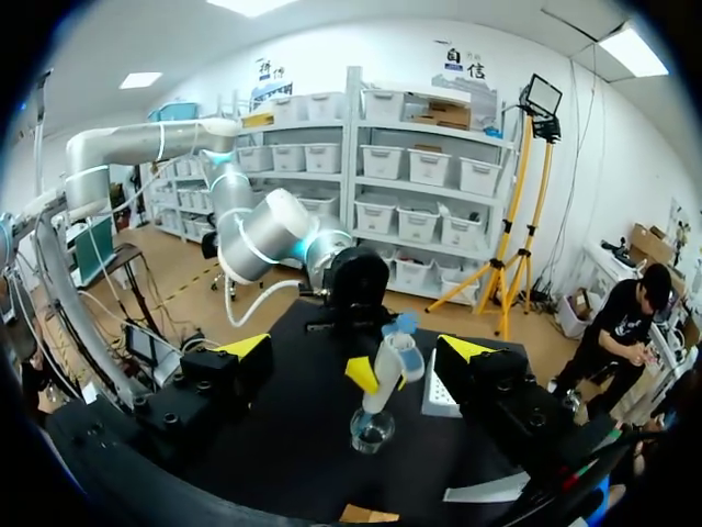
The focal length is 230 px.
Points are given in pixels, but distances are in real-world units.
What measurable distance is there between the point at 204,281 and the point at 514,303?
3.036 m

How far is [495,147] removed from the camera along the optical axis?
153.3 cm

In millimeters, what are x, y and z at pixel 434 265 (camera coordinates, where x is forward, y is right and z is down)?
(1920, 686, 75)

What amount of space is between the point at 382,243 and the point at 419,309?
642mm

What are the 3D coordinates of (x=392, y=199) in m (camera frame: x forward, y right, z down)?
(1.818, 0.296, -0.461)

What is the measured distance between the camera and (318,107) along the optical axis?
4.864 feet

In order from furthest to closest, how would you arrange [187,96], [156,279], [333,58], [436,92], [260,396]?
[187,96], [156,279], [333,58], [436,92], [260,396]

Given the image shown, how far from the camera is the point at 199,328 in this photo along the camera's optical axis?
4.616 ft

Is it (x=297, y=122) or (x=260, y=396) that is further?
(x=297, y=122)

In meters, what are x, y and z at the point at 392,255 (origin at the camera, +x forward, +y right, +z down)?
(1.914, 0.305, -0.010)

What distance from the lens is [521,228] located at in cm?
170.8

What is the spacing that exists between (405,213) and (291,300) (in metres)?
1.128

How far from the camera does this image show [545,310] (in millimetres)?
1711

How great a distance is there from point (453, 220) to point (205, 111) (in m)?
3.396

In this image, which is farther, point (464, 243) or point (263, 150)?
point (263, 150)

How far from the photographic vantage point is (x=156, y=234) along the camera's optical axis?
297.6 centimetres

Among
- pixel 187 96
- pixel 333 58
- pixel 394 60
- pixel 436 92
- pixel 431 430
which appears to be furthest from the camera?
pixel 187 96

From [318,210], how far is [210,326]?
1237 mm

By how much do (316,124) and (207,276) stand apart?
5.860 feet

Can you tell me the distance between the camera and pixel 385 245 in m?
1.981

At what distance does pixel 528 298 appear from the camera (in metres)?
1.623

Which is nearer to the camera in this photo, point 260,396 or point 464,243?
point 260,396

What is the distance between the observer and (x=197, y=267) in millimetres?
2167
